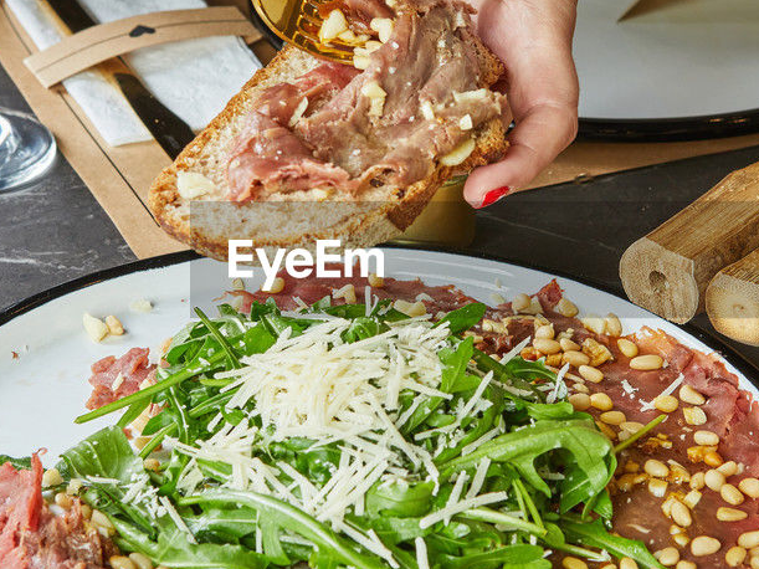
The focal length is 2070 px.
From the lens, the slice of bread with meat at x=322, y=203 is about 65.4cm away.
